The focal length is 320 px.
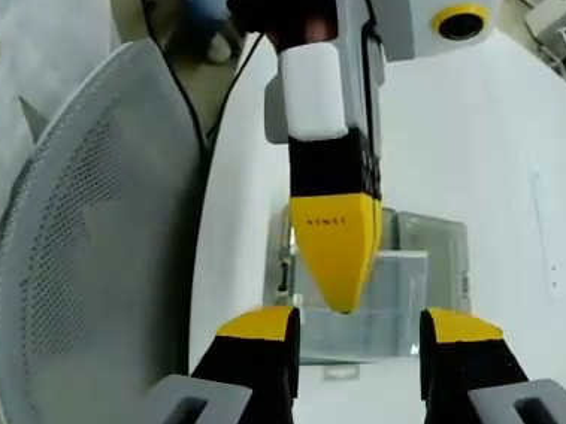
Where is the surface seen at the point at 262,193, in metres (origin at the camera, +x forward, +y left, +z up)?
(0.329, 0.022, 0.019)

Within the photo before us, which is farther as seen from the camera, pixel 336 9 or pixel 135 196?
pixel 135 196

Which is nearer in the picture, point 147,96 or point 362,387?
point 147,96

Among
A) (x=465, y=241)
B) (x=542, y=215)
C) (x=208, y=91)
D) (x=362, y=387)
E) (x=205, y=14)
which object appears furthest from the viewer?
(x=208, y=91)

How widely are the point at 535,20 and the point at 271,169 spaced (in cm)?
405.0

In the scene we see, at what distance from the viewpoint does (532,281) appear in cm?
40.1

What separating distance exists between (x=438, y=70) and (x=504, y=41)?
16.20 inches

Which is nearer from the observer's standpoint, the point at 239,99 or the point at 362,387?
the point at 362,387

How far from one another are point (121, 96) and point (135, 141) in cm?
3.8

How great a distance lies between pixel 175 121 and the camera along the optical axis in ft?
0.866

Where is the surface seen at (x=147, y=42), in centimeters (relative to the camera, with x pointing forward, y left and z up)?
(19.1, 10.6, 11.4)

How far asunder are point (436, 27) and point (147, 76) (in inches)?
7.77

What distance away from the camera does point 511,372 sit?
5.7cm

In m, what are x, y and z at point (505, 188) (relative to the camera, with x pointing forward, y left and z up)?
(0.439, -0.372, 0.030)

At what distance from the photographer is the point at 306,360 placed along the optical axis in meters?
0.253

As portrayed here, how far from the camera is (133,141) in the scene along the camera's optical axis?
0.217m

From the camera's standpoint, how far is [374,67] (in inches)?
5.60

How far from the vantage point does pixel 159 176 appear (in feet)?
0.849

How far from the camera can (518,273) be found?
39.7 centimetres

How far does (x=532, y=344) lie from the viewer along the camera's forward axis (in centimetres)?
36.8

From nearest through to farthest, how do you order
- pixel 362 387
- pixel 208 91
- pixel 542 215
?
pixel 362 387 < pixel 542 215 < pixel 208 91

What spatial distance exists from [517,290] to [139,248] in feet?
1.667

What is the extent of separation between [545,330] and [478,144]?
36.5 cm
